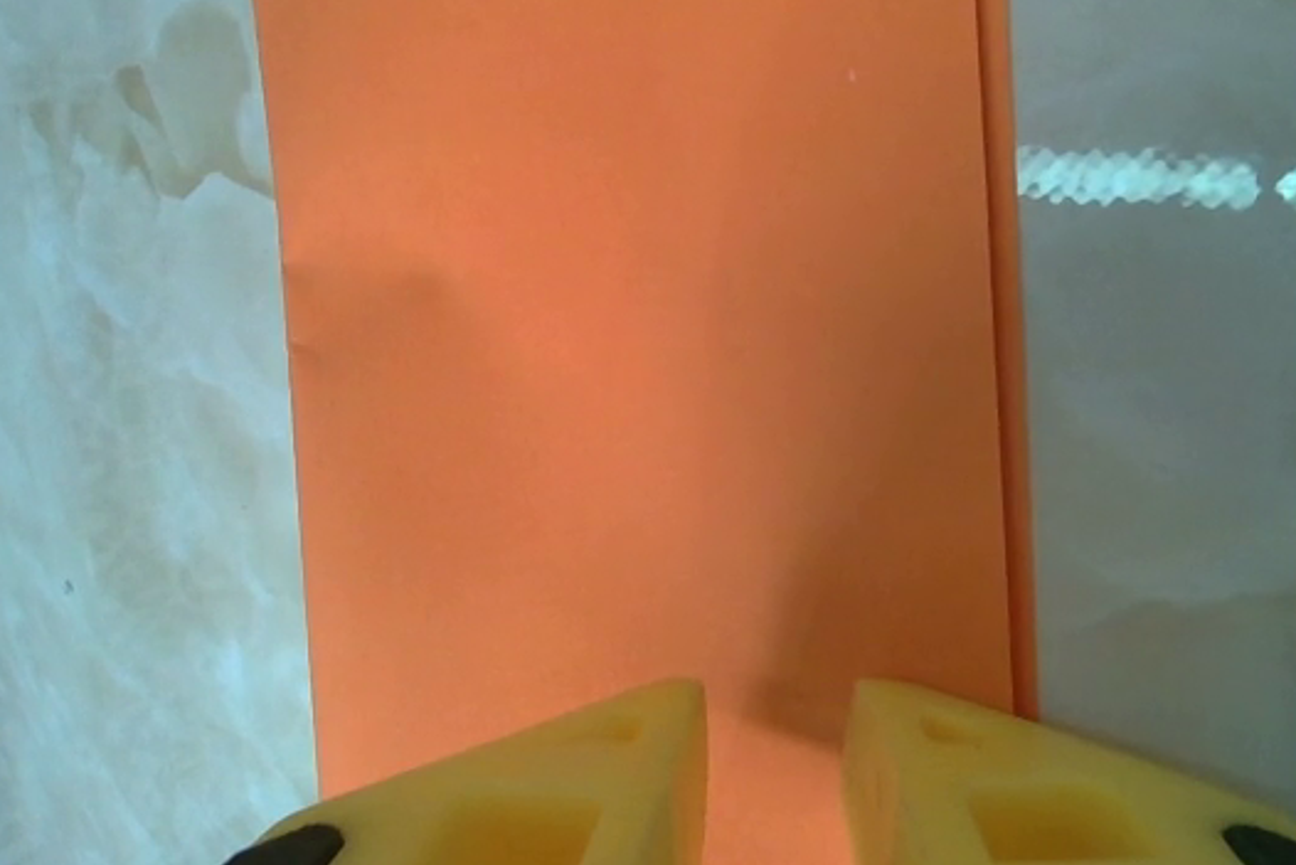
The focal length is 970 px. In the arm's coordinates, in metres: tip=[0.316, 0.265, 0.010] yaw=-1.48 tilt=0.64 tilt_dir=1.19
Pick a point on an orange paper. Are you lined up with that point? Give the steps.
Orange paper: at (629, 45)
Spot straight below the gripper: (806, 709)
Gap right in the picture ≈ -0.018 m
Gap up in the picture ≈ 0.065 m
Picture right, in the arm's axes = (cos(yaw), sin(yaw)) = (cos(-1.48), sin(-1.48)) = (0.091, -0.996)
Picture up, in the arm's axes = (-sin(yaw), cos(yaw)) = (0.996, 0.091)
Move = gap right × picture right + gap up × picture up = -0.018 × (0.091, -0.996) + 0.065 × (0.996, 0.091) = (0.063, 0.024) m
Goal = tip + move = (0.316, 0.265) + (0.063, 0.024) = (0.379, 0.289) m
Distance to move = √(0.063² + 0.024²) = 0.067 m
Lined up (within 0.02 m)? 0.067 ≥ 0.02, so no
